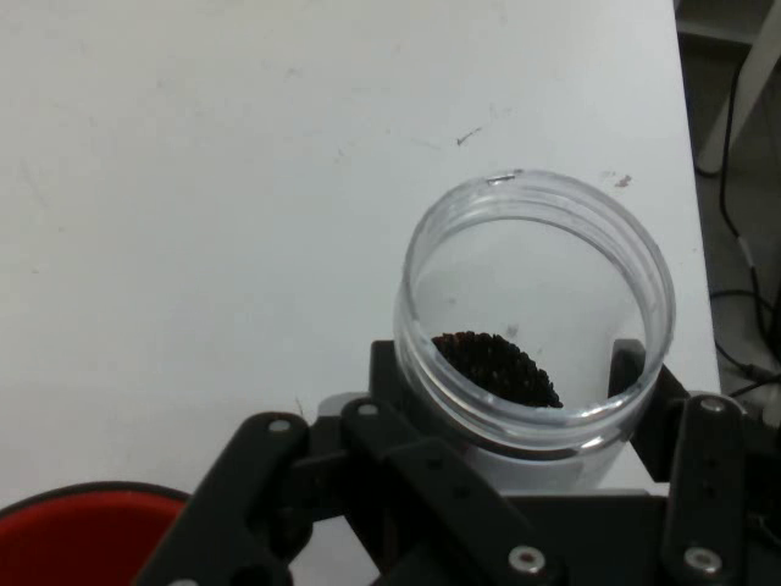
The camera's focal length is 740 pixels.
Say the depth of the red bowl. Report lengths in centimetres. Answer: 27.8 cm
